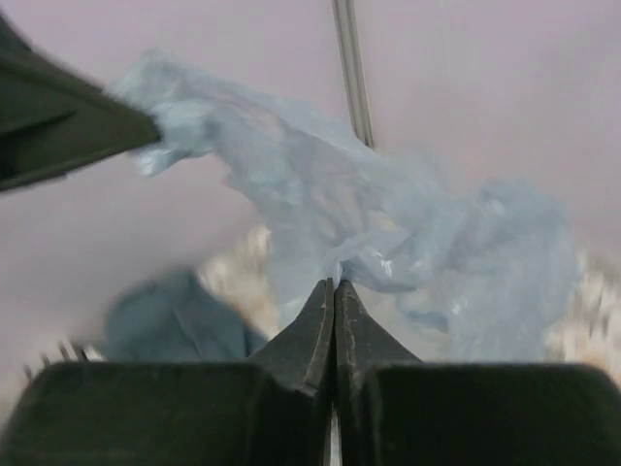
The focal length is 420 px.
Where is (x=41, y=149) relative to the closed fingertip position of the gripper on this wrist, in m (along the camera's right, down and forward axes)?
(-0.133, -0.058, 0.052)

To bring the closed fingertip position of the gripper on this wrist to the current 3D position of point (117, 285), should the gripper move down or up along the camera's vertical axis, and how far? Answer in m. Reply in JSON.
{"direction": "down", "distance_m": 0.075}

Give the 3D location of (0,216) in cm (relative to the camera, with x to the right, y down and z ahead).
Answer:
(-42.6, -2.2, 60.2)

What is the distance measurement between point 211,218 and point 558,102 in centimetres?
62.0

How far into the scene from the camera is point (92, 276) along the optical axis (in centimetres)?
72.8

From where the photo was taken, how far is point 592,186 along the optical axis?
1.976 ft

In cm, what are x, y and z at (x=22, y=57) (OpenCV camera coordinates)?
(-12.9, -7.9, 19.6)

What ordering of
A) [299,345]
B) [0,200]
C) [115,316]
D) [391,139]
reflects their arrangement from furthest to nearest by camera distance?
[391,139] > [115,316] > [0,200] > [299,345]

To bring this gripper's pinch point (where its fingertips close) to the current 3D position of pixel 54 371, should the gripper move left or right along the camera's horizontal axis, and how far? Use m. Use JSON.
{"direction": "left", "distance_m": 0.030}

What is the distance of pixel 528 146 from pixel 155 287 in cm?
69.1

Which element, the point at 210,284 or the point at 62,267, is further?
the point at 210,284

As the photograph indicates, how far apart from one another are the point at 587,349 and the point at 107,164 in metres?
0.747

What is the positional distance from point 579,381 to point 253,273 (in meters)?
0.770

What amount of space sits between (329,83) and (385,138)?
17.6 cm

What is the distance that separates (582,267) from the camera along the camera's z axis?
2.100 ft

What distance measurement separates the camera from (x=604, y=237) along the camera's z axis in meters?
0.635

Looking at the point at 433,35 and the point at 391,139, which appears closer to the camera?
the point at 433,35

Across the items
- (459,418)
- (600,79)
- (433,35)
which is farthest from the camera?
(433,35)

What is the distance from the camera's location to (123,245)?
73.7cm

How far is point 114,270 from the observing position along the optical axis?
747 millimetres

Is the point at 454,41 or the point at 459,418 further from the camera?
the point at 454,41

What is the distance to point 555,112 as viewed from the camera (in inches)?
22.95

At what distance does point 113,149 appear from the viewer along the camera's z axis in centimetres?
20.1

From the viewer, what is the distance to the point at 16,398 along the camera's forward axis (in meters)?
0.709

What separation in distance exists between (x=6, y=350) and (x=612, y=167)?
0.965m

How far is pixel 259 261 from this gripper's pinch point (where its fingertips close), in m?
0.667

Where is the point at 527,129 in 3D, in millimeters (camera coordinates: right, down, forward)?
(340, -162, 635)
